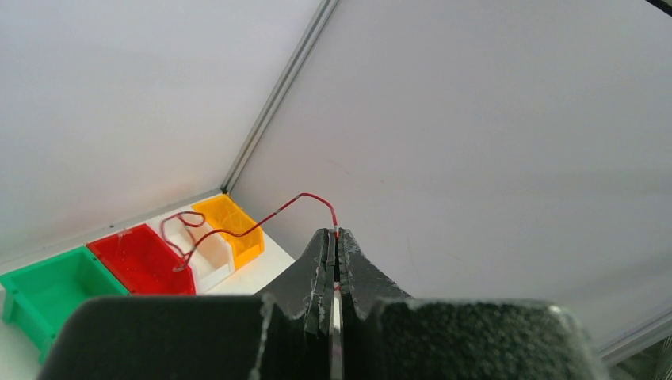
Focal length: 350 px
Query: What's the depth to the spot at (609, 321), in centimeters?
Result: 73.9 cm
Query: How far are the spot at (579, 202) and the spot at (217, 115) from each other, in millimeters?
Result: 804 mm
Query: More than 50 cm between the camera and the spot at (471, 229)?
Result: Yes
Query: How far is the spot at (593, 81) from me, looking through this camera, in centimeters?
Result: 62.6 cm
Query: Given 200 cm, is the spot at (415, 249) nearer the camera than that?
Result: Yes
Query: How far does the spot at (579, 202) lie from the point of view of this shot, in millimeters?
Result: 695 mm
